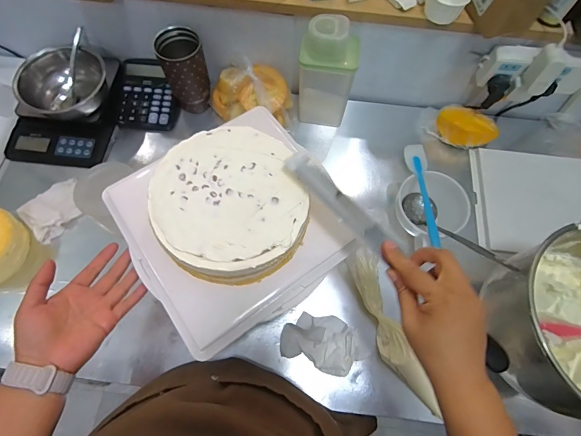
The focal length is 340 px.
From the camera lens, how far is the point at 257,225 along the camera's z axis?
382mm

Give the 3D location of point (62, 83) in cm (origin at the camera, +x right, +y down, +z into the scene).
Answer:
(-44.3, -26.0, 65.2)

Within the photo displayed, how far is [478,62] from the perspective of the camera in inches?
24.96

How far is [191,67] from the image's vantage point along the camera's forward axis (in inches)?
23.47

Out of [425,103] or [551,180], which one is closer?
[551,180]

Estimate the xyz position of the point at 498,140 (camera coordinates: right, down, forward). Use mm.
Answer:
(527, -196, 851)

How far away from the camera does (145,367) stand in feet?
1.732

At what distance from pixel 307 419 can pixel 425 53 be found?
0.644 m

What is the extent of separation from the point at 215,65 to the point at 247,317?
51.9 centimetres

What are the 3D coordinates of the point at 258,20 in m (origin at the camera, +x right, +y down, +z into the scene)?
(-0.057, -0.350, 0.596)

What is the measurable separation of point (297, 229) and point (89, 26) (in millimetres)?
617

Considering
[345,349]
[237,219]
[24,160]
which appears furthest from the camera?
[24,160]

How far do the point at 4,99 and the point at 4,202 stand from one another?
0.669 ft

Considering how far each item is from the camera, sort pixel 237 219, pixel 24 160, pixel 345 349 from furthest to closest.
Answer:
1. pixel 24 160
2. pixel 345 349
3. pixel 237 219

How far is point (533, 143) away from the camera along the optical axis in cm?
79.4

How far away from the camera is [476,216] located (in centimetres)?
64.2

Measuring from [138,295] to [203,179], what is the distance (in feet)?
0.579

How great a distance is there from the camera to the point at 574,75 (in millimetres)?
594

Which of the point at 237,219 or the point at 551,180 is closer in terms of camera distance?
the point at 237,219

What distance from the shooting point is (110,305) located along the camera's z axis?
0.428m

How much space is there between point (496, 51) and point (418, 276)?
19.53 inches

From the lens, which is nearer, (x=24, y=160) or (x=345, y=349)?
(x=345, y=349)

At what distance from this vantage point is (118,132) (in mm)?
683
